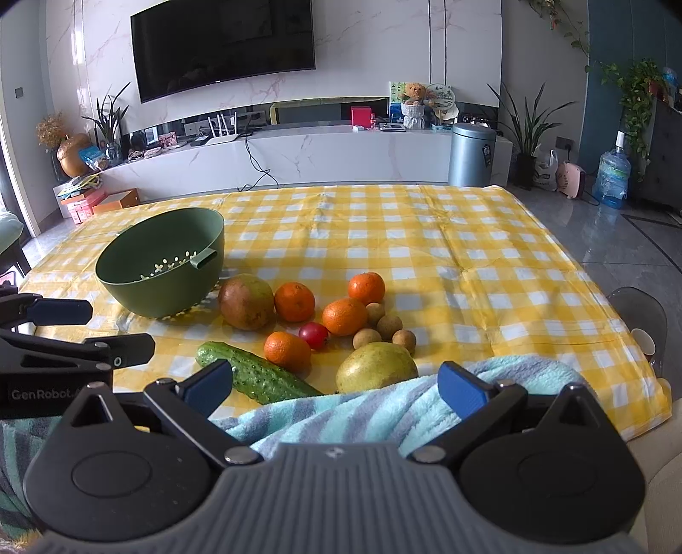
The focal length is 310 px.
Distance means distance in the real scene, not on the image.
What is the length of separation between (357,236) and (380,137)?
4.641 feet

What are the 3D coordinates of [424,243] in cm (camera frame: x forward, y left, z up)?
(49.0, -13.9, 6.9)

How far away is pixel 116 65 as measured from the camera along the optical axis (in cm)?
145.9

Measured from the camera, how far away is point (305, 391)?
0.838 feet

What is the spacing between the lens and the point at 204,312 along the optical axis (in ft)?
1.271

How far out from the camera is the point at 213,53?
1469mm

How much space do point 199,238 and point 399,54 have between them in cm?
183.1

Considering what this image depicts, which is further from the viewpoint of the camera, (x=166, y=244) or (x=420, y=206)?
(x=420, y=206)

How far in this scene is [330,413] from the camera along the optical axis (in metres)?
0.193

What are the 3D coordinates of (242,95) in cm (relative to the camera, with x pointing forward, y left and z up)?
(173.9, 60.8, 123.9)

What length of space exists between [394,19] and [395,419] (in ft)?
6.967

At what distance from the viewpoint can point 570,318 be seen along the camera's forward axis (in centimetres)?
33.6

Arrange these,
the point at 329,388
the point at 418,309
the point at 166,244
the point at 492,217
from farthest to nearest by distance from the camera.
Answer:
the point at 492,217 → the point at 166,244 → the point at 418,309 → the point at 329,388

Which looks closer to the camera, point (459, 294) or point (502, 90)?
point (459, 294)

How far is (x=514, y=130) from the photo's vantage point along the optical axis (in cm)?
171.9

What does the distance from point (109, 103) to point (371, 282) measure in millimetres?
2538

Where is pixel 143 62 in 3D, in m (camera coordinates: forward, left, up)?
(1.435, 1.279, 1.491)

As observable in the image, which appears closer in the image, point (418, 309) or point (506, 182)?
point (418, 309)

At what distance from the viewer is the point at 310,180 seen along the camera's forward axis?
1849 millimetres

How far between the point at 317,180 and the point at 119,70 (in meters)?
1.747

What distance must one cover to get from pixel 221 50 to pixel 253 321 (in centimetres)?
196.1

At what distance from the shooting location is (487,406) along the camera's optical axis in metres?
0.074

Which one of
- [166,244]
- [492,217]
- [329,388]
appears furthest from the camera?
[492,217]
